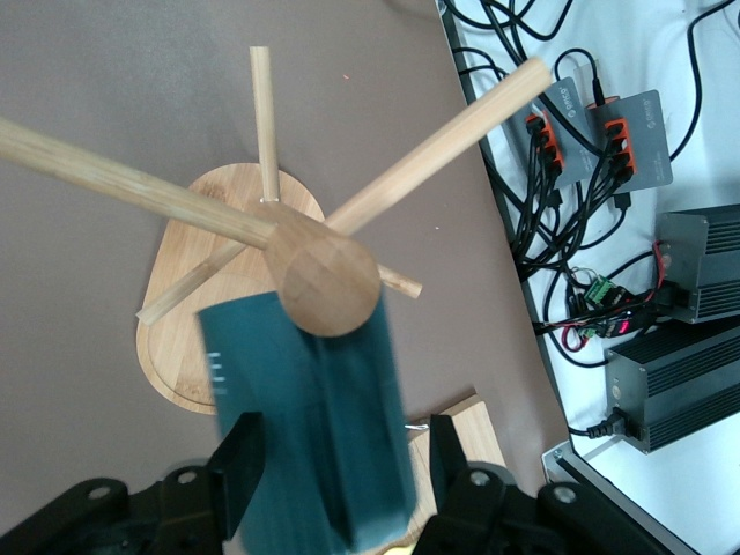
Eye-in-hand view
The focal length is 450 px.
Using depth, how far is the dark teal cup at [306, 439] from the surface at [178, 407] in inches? 11in
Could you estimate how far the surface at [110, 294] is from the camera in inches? 14in
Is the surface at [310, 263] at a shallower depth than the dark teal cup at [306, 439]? yep
